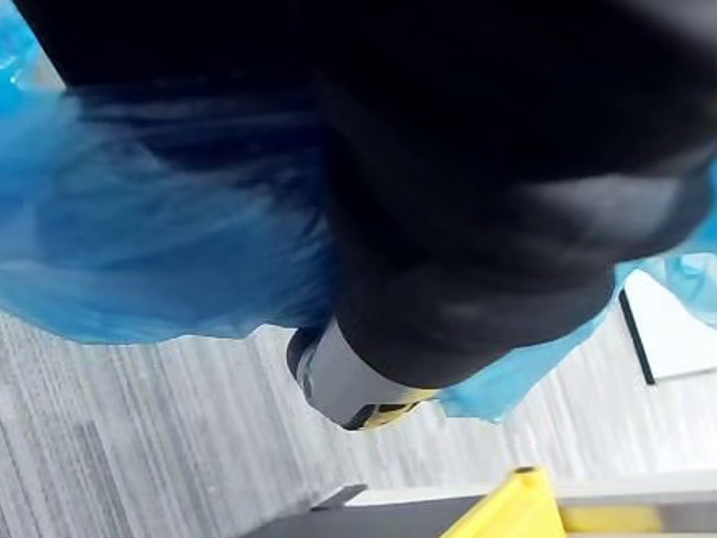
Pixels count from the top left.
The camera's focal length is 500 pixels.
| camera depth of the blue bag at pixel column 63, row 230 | 12.7 cm |
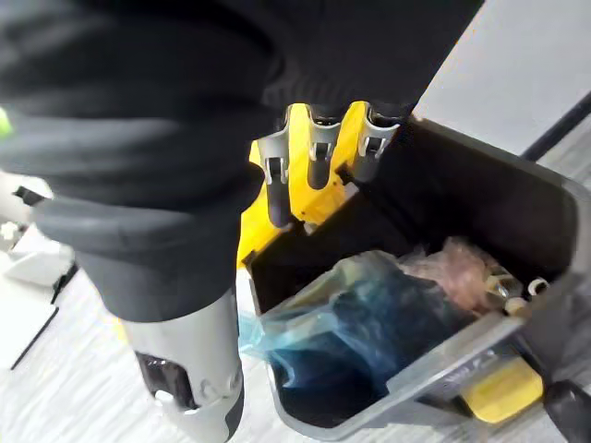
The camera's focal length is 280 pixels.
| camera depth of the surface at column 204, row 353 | 6.5 cm |
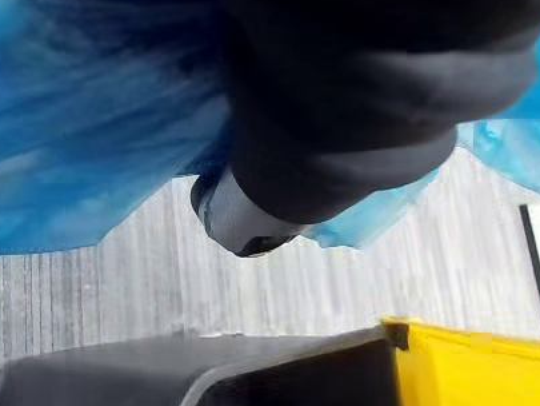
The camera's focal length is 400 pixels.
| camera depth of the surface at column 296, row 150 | 8.6 cm |
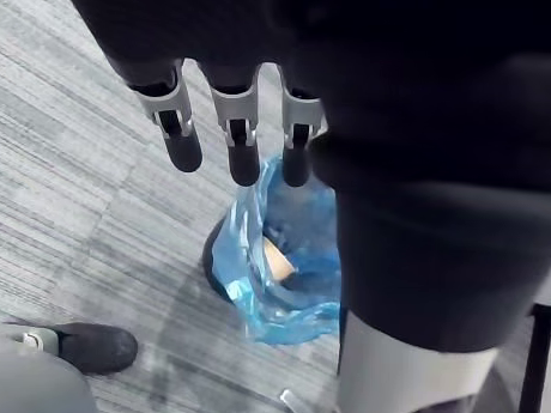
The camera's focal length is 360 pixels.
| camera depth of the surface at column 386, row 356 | 5.8 cm |
